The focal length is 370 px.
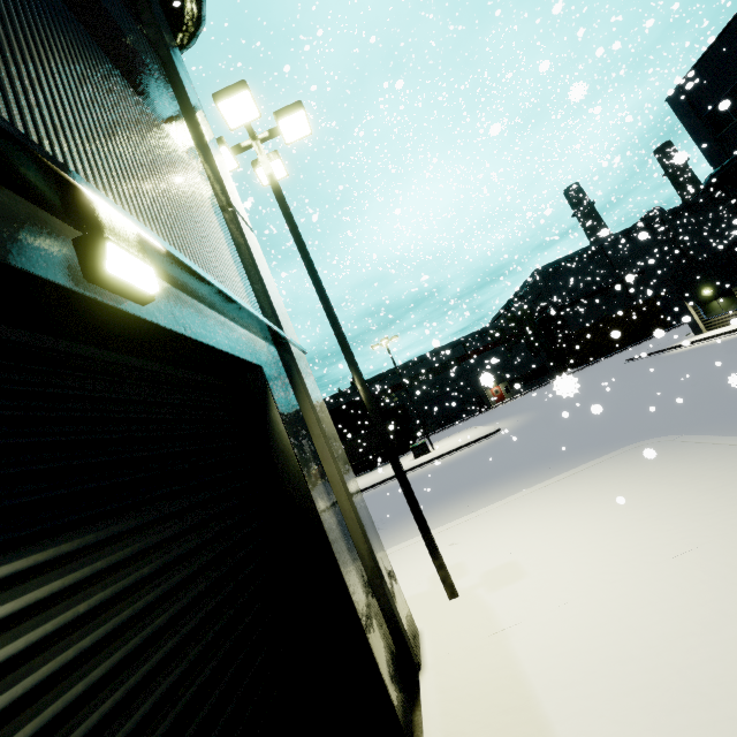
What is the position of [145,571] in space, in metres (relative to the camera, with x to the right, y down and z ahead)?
(-1.23, 1.13, 2.04)

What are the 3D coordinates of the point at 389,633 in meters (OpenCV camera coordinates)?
(0.28, 3.55, 4.92)

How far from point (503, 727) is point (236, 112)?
32.4 ft

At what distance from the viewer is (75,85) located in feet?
9.73

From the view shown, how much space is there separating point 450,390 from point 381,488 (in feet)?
108

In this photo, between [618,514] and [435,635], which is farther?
[618,514]

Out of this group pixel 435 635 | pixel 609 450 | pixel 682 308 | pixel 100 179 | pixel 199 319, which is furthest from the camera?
pixel 682 308

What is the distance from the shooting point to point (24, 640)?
1.39 meters

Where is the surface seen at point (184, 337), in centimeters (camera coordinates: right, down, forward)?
(-148, -25, 297)

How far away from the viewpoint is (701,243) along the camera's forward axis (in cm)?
5409

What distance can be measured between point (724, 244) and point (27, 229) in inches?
3021

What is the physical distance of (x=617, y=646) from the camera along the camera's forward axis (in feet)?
12.8

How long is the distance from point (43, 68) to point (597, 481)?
10.8 metres

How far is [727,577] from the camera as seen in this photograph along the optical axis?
13.7 ft

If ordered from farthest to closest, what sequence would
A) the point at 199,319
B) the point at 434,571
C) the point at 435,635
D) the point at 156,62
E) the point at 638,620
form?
the point at 434,571 → the point at 156,62 → the point at 435,635 → the point at 638,620 → the point at 199,319

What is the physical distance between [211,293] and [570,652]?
211 inches

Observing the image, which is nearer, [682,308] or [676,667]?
[676,667]

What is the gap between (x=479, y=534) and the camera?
8.48 metres

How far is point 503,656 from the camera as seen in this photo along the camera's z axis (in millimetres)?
4449

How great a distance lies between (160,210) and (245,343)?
5.14 feet

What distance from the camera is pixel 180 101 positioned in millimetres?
6438

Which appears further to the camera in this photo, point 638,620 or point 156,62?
point 156,62

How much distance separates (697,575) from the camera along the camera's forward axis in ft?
14.4
